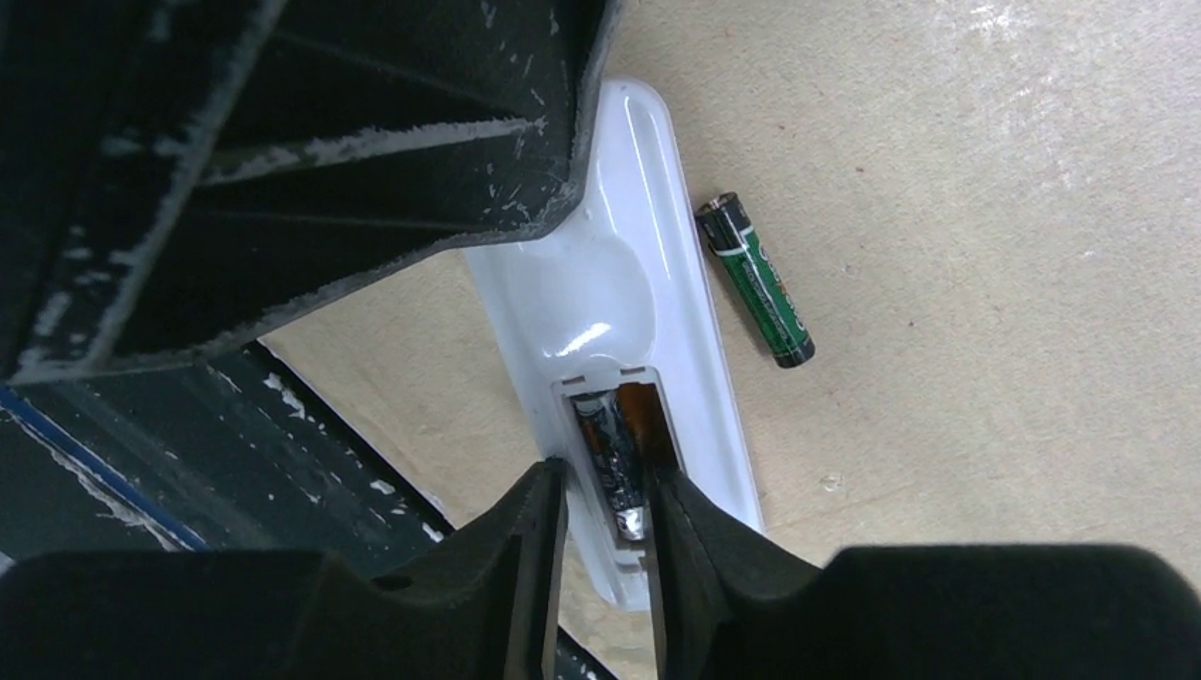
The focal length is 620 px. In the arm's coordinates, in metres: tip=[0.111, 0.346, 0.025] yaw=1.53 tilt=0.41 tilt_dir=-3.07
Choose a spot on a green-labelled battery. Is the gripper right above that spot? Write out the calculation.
Green-labelled battery: pixel (723, 220)
Where the gripper would land: (603, 457)
Offset right in the picture ≈ 0.025 m
Offset up in the picture ≈ 0.056 m
Picture right, in the arm's axes = (cos(yaw), sin(yaw)) = (cos(1.53), sin(1.53)) = (0.041, 0.999)
Picture up, in the arm's axes = (-sin(yaw), cos(yaw)) = (-0.999, 0.041)
Move = offset right × picture right + offset up × picture up = 0.025 × (0.041, 0.999) + 0.056 × (-0.999, 0.041) = (-0.055, 0.027) m
Target = tip + move = (0.111, 0.346) + (-0.055, 0.027) = (0.056, 0.373) m
Length of the move = √((-0.055)² + 0.027²) = 0.061 m
Lined up (within 0.02 m)? 0.061 ≥ 0.02, so no
